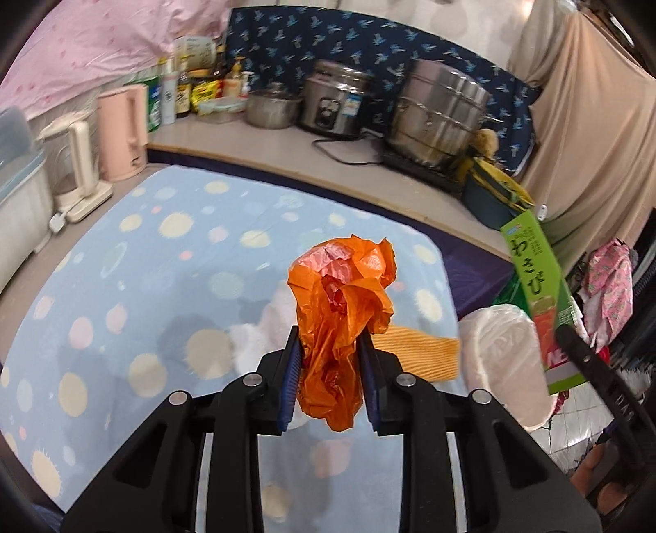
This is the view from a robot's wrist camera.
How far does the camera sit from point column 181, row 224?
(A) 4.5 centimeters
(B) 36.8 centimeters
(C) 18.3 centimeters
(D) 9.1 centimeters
(B) 36.8 centimeters
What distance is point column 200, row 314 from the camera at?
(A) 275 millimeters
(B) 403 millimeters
(A) 275 millimeters
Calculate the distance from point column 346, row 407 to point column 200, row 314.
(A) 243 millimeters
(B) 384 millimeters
(A) 243 millimeters
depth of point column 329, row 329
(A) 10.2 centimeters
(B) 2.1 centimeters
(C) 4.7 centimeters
(A) 10.2 centimeters
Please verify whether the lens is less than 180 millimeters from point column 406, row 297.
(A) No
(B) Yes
(A) No
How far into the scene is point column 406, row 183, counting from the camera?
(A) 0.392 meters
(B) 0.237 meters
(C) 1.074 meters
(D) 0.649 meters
(D) 0.649 meters
